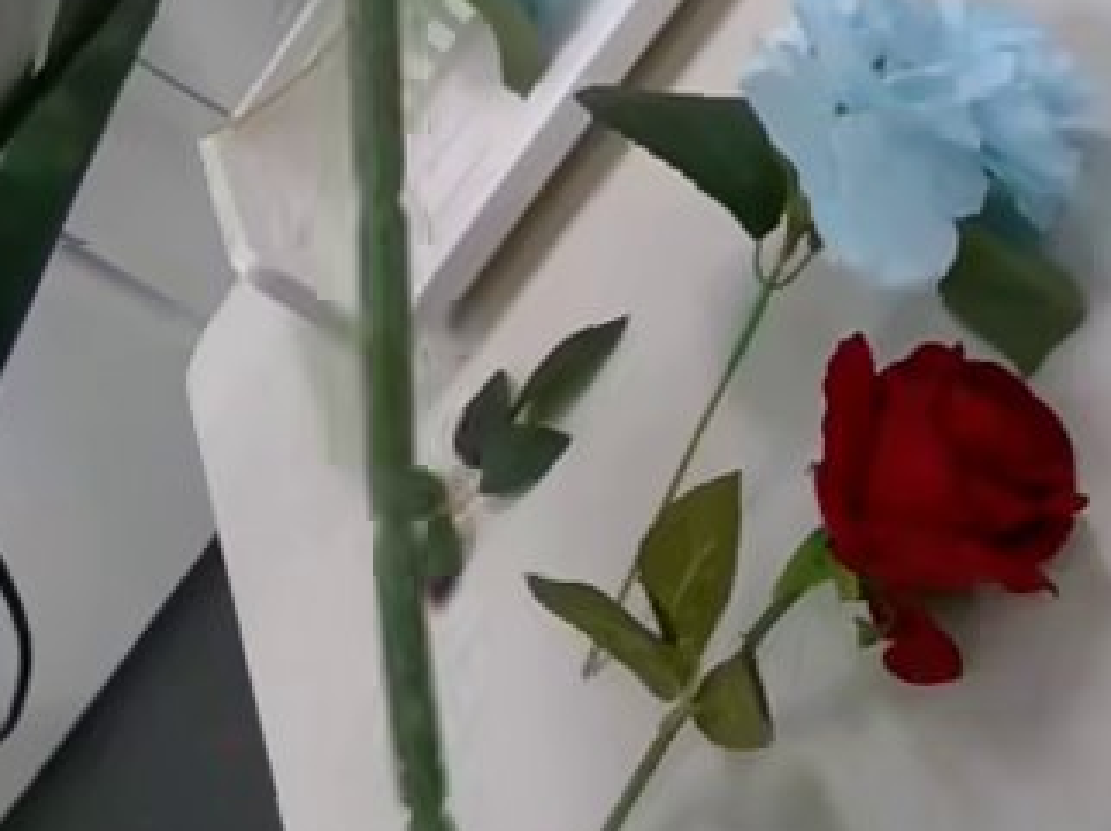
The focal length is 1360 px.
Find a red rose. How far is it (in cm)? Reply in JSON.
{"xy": [926, 474], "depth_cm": 34.9}
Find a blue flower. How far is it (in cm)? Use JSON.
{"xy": [891, 122], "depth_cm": 39.4}
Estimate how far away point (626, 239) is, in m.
0.659
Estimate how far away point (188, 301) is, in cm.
267.8
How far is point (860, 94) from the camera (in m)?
0.404
